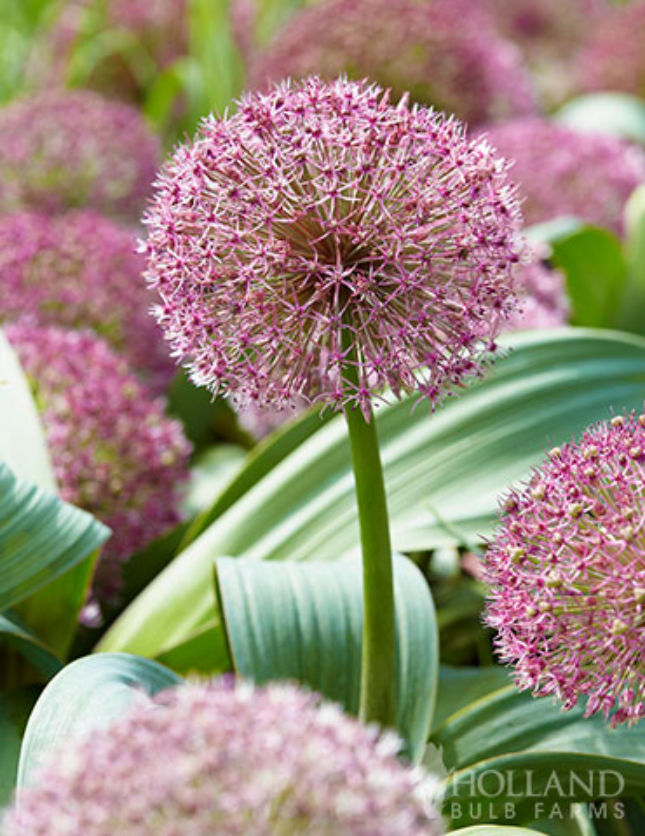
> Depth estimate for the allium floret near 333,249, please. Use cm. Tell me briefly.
The depth is 42.0 cm.
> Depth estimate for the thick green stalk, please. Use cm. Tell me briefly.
The depth is 43.4 cm.
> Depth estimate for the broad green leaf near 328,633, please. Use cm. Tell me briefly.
The depth is 49.2 cm.
